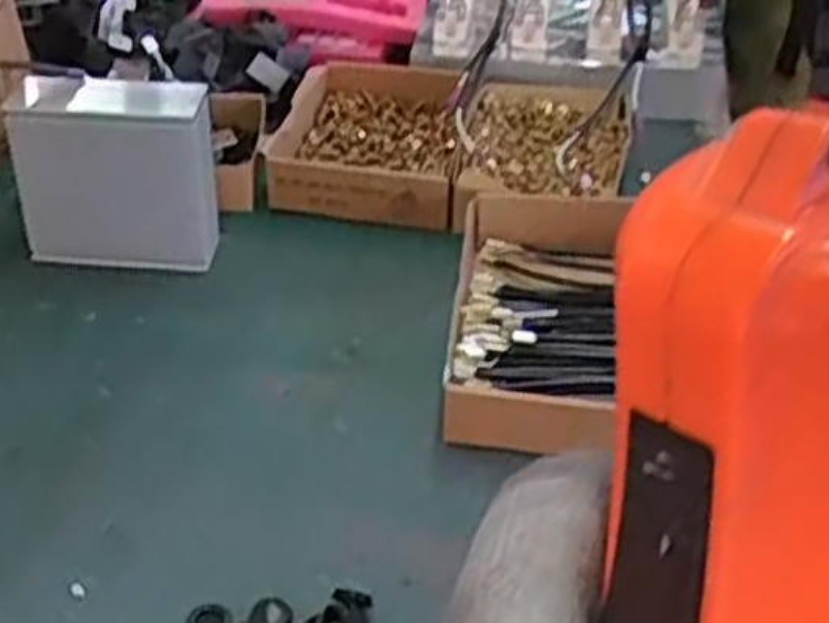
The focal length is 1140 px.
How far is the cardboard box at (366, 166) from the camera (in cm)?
110.8
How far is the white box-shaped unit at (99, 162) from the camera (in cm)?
96.9
